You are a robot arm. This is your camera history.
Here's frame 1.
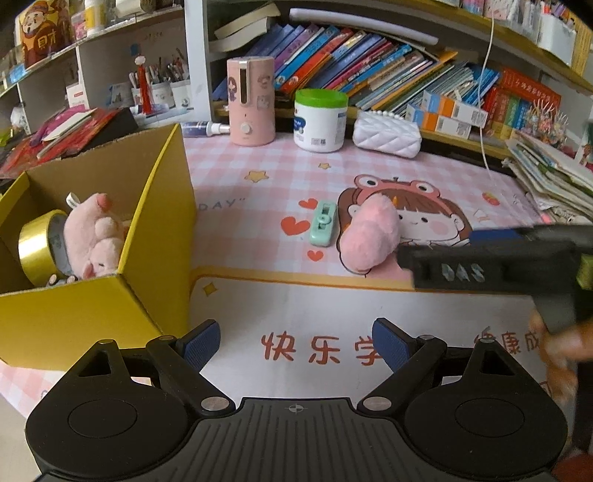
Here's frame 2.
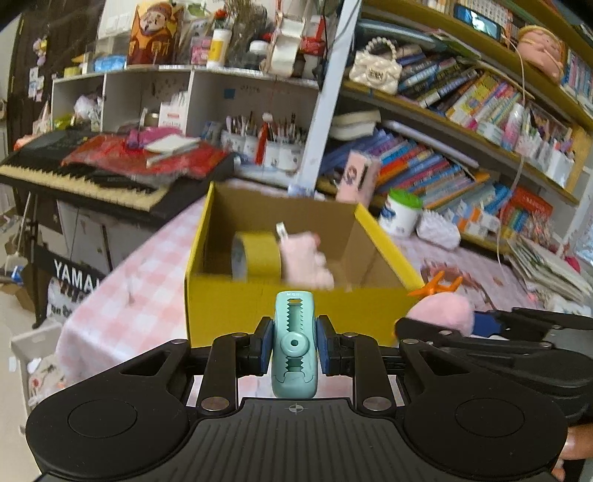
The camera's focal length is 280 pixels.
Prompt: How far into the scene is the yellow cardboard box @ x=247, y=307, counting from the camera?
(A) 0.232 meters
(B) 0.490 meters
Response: A

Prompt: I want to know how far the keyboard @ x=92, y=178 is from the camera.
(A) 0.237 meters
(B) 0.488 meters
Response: B

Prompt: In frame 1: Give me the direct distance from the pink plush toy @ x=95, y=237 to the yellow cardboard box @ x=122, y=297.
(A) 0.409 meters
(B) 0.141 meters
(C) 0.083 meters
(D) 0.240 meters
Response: B

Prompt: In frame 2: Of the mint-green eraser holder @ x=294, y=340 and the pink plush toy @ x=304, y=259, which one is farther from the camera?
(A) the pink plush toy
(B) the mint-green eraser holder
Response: A

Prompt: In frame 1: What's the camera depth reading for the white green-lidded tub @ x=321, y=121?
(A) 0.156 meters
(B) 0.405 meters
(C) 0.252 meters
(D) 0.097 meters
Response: B

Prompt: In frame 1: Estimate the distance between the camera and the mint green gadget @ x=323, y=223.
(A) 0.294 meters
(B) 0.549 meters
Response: A

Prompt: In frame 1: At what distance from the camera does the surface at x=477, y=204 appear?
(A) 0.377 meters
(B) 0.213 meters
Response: A

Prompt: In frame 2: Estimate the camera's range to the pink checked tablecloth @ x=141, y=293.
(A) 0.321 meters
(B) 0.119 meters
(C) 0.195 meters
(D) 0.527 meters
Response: A

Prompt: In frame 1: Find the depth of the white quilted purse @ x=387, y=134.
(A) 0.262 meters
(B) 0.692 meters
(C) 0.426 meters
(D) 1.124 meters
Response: C

